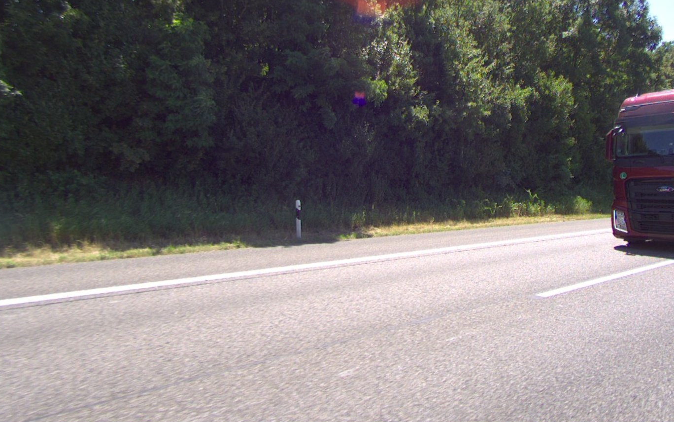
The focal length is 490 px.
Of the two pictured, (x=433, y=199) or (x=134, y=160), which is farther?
(x=433, y=199)

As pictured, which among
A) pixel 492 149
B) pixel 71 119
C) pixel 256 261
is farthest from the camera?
pixel 492 149

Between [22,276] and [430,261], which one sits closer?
[22,276]

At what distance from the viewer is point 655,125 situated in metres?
11.7

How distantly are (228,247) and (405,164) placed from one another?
1123 centimetres

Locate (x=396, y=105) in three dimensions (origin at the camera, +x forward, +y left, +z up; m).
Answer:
(19.67, -2.42, 4.13)

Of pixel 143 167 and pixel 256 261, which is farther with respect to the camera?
pixel 143 167

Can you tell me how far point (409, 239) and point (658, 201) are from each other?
586cm

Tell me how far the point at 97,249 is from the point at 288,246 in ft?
13.4

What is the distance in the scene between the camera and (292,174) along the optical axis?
1712cm

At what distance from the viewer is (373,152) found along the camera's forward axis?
19.3 meters

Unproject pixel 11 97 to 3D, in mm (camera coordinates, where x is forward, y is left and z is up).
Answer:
(12433, 8271, 2766)

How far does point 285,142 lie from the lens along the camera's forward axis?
16.7 m

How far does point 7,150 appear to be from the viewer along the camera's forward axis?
12.4 metres

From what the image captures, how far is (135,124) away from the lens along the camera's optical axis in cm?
1405

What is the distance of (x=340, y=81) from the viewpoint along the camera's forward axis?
16129 millimetres

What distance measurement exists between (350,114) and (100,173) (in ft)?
28.7

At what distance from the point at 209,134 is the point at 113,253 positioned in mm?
5953

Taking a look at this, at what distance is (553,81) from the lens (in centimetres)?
3030

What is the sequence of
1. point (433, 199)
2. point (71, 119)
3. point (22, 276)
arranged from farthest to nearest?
point (433, 199), point (71, 119), point (22, 276)

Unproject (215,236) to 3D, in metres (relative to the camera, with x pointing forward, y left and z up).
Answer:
(13.10, 3.22, -0.64)

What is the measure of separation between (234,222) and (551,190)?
786 inches

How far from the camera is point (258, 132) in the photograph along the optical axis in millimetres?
15603
